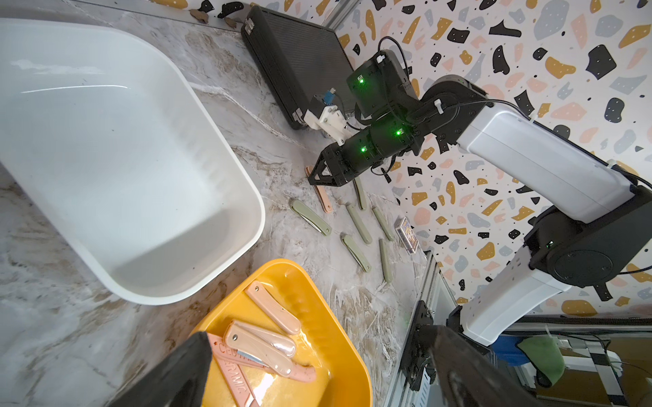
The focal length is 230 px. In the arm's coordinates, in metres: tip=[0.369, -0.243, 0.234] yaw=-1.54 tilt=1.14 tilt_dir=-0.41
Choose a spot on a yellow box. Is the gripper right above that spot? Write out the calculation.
Yellow box: pixel (340, 386)
Spot straight below the gripper: (180, 344)
Offset right in the picture ≈ 0.220 m
Offset up in the picture ≈ -0.050 m
Picture right, in the arm's axes = (cos(yaw), sin(yaw)) = (cos(-1.54), sin(-1.54)) = (0.031, -1.000)
Picture up, in the arm's axes = (-sin(yaw), cos(yaw)) = (1.000, 0.031)
Move = offset right · picture right + offset up · picture up = 0.220 · (0.031, -1.000) + (-0.050) · (1.000, 0.031) = (-0.043, -0.222) m
Target = tip + move = (0.369, -0.243) + (-0.043, -0.222) = (0.326, -0.465) m
Length of the move = √((-0.043)² + (-0.222)²) = 0.226 m
Lined up (within 0.02 m)? 0.226 ≥ 0.02, so no
